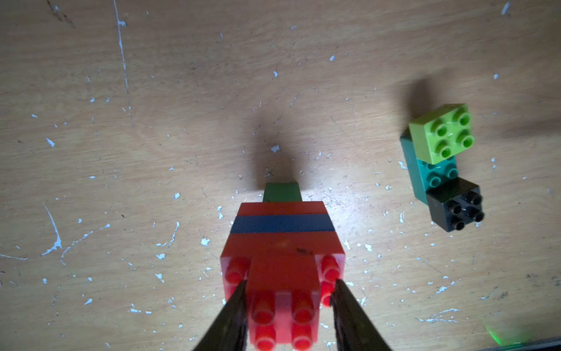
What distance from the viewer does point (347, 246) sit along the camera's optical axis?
0.217 meters

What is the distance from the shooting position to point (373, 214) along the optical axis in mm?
205

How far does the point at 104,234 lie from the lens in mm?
195

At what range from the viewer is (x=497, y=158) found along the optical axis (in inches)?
7.61

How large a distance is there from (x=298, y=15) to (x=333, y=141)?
0.095 metres

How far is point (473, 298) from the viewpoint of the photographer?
0.255 meters

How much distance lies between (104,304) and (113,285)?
31mm

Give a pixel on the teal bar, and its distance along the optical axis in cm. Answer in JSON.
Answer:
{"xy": [437, 173], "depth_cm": 17.2}

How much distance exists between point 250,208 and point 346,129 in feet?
0.349

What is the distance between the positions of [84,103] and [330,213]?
0.754 ft

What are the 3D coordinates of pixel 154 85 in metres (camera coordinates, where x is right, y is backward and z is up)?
(-0.105, -0.156, 0.069)

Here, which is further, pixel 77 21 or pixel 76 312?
pixel 76 312

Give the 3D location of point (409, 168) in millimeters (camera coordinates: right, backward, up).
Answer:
(115, -185, 9)

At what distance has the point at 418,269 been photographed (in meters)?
0.233

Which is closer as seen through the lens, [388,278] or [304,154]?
[304,154]

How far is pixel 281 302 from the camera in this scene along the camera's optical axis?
8.1 cm

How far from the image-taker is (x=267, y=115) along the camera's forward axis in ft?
0.551

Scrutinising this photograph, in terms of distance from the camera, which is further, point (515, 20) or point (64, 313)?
point (64, 313)
